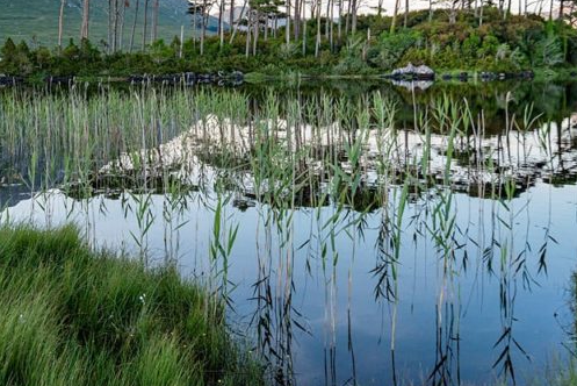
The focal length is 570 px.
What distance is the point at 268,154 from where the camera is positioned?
8617 millimetres

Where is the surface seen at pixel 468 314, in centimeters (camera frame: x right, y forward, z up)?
(218, 715, -140)

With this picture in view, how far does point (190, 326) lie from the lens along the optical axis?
5.77 meters

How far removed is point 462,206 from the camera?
11910 mm

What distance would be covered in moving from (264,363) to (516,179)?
1019 cm

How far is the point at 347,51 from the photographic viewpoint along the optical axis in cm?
6228

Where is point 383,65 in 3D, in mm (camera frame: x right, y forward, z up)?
(10668, 61482, 14360)

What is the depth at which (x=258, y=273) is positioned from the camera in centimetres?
832

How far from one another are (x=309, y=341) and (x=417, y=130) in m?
16.2

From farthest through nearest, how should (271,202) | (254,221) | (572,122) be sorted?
(572,122) → (254,221) → (271,202)

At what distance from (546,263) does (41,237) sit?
7.05 meters

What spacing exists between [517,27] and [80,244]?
70.1m

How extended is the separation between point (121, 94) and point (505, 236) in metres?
24.0

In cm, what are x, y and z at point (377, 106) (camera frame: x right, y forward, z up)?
(112, 697, 111)

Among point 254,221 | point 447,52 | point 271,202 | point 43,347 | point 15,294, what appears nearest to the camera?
point 43,347

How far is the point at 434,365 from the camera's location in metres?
5.99

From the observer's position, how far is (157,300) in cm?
618

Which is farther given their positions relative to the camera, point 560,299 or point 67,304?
point 560,299

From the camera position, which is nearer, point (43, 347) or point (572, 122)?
point (43, 347)

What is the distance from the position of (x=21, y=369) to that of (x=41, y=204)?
7921 millimetres

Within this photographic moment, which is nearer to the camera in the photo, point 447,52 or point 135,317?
point 135,317

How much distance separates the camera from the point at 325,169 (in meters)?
14.3

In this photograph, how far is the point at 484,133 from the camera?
74.2ft
